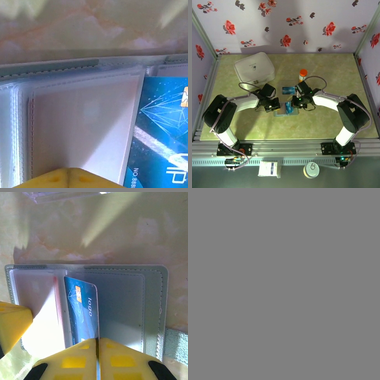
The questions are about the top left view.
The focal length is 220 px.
1. Find the distance between the point at 140,181 and the camera. A rough figure will do. Don't use digits.
Thirteen centimetres
2. How far away from the viewer does the point at 24,18 sit? A rough figure will do. Don't use digits.
Seven centimetres
3. Camera-to-point at 178,47 range? A rough figure will do. Don't use digits.
Thirteen centimetres
4. Tell me which of the point at 127,117 and the point at 21,184 sits nearer to the lens.
The point at 21,184
